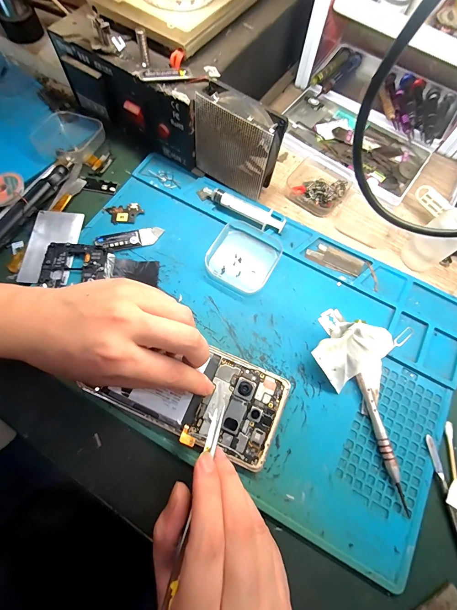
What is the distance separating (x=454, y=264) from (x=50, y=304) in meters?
0.383

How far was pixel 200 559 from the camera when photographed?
0.149m

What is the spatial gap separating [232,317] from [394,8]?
1.151 ft

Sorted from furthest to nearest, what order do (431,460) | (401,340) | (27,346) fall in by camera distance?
(401,340) → (431,460) → (27,346)

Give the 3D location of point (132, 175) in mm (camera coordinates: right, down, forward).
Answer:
(-105, -142, 320)

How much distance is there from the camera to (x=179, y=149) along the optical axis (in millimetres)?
302

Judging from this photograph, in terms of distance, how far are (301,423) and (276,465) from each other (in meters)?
0.038

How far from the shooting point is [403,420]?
0.806 ft

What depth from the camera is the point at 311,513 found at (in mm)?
218

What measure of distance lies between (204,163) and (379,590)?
1.286 feet

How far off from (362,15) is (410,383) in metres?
0.376

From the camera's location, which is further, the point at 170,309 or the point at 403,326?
the point at 403,326

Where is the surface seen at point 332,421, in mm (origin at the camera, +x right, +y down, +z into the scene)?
(87, 98, 243)

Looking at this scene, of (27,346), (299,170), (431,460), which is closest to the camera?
(27,346)

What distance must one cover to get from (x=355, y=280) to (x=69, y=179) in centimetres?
32.1

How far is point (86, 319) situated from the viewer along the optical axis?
0.622 ft

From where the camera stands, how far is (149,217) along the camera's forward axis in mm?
304

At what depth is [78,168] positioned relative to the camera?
322 mm

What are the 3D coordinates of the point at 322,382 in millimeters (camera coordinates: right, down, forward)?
(82, 68, 253)

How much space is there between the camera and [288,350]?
0.861 ft

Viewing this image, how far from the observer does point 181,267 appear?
285 mm

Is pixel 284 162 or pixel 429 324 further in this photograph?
pixel 284 162

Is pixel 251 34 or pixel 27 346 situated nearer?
pixel 27 346
